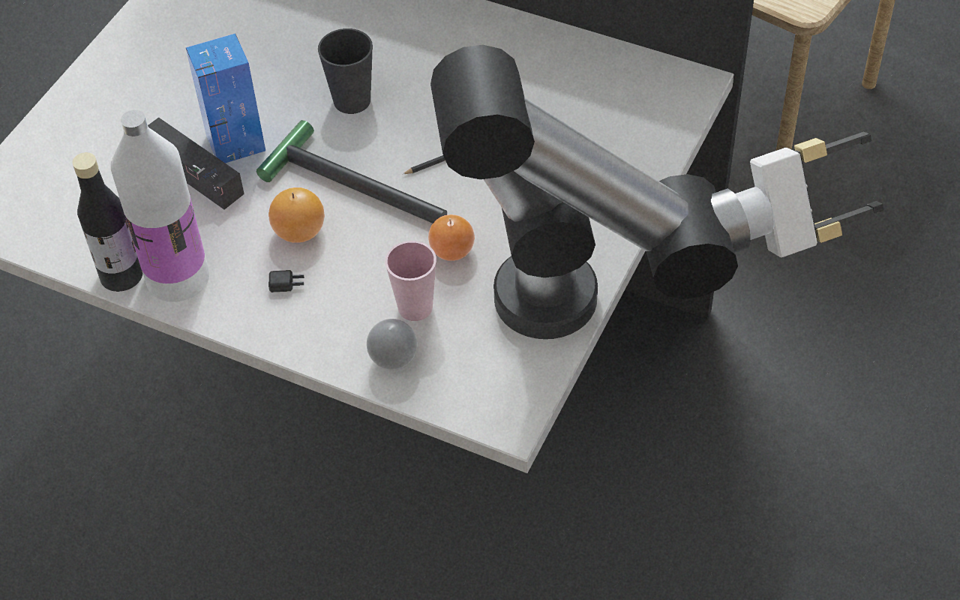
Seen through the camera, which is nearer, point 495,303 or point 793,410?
point 495,303

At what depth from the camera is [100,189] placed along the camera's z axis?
2.074m

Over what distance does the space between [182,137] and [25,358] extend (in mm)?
778

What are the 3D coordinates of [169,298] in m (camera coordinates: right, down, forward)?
(-0.424, -0.003, 2.188)

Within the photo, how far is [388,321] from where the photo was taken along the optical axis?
6.835 ft

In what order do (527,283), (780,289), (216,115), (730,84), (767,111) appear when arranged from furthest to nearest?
(767,111)
(780,289)
(730,84)
(216,115)
(527,283)

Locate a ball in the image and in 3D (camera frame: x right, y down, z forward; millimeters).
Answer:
(391, 343), at (-113, 56, 2064)

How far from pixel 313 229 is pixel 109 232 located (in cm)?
27.7

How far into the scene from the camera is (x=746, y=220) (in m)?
1.993

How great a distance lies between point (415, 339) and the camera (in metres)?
2.087

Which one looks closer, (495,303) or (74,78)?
(495,303)

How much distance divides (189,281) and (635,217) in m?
0.630

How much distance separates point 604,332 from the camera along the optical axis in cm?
289.9

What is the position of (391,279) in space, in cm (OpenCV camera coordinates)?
(-11.6, -2.7, 210.0)

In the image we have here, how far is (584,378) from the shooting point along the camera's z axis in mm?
2838

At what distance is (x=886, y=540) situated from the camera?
262.1 centimetres

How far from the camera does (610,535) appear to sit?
264.1cm

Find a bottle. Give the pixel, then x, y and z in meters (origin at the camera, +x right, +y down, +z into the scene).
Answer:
(159,211), at (-0.410, -0.113, 2.051)

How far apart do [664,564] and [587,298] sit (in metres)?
0.659
